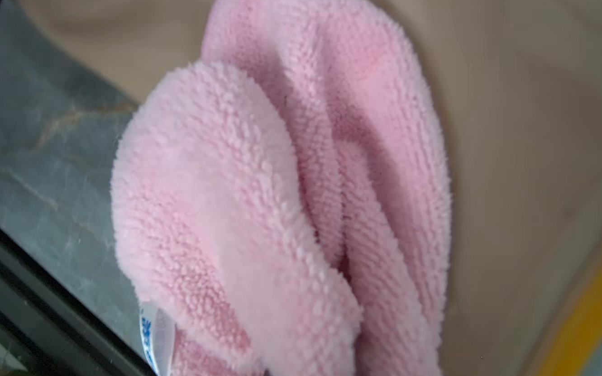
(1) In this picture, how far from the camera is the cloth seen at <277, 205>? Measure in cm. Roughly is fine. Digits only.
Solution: 7
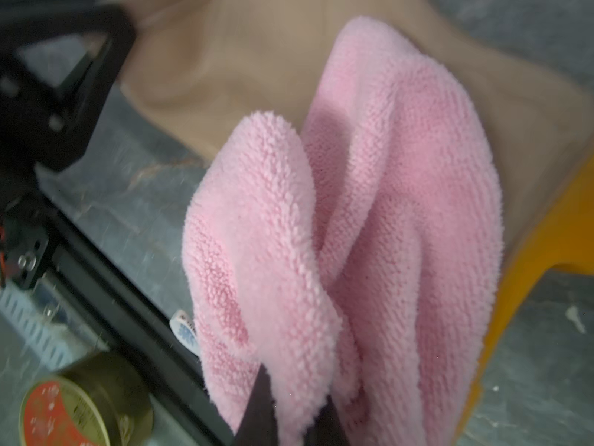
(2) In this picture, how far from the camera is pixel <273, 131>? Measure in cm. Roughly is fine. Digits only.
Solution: 8
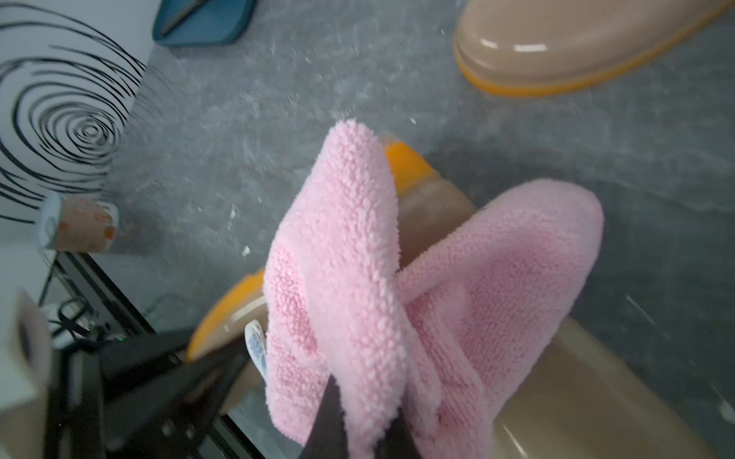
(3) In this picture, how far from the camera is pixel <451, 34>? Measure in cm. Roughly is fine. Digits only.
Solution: 20
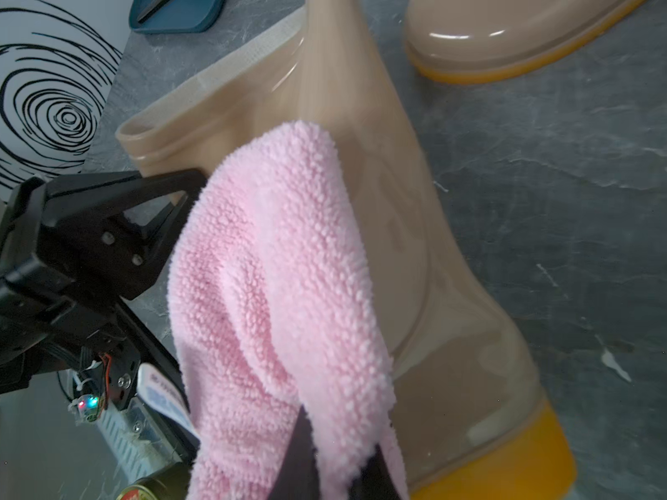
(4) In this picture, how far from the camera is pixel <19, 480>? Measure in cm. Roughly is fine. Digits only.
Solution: 43
